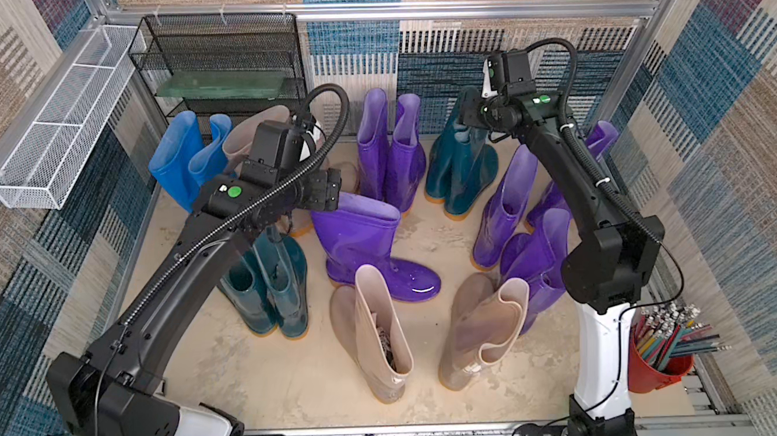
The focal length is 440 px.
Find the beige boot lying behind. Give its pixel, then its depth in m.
(499, 312), 0.653 m
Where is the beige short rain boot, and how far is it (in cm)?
(364, 310), 63.9 cm
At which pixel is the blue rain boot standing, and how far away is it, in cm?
(178, 146), 84.4 cm
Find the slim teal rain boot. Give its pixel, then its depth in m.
(248, 290), 0.663 m
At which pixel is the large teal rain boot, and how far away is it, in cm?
(287, 287), 66.3 cm
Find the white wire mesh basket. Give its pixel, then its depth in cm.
(36, 168), 71.7 cm
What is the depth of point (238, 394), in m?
0.82
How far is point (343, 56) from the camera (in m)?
1.07
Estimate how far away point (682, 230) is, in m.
0.94
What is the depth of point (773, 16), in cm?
71.1
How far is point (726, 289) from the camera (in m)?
0.82
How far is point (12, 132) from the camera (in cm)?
70.4
